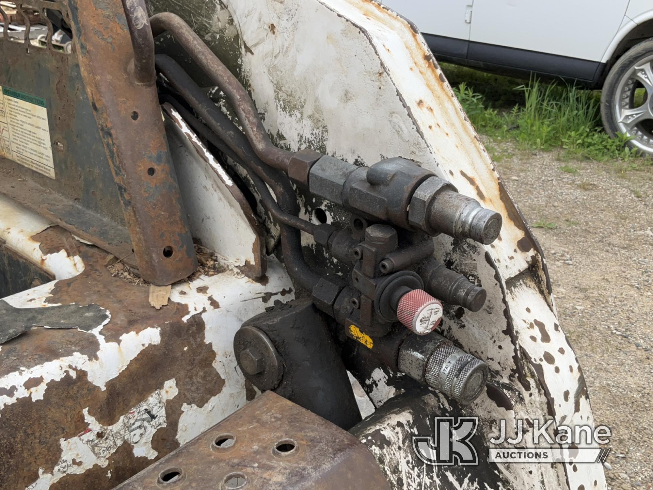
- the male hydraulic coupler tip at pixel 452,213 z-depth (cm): 74
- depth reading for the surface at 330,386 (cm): 86
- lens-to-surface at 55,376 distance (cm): 79
